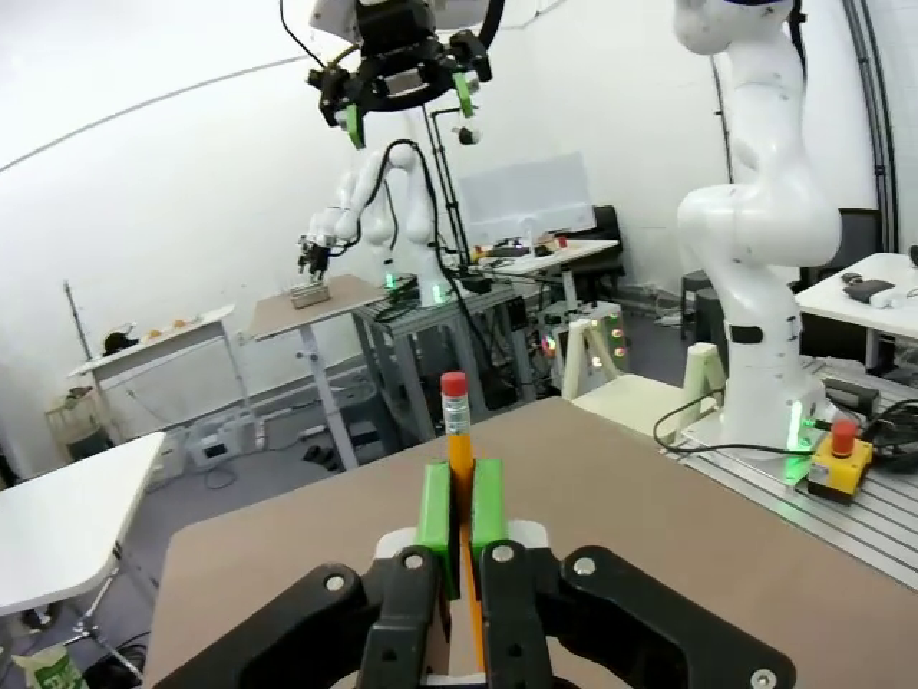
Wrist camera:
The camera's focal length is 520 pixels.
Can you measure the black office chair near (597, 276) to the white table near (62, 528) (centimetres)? 333.4
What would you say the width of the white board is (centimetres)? 32.0
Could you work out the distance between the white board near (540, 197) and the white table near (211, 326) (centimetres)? 209.1
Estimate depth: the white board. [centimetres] 239.7
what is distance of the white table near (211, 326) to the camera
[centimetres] 297.1
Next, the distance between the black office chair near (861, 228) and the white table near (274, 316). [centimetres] 270.2
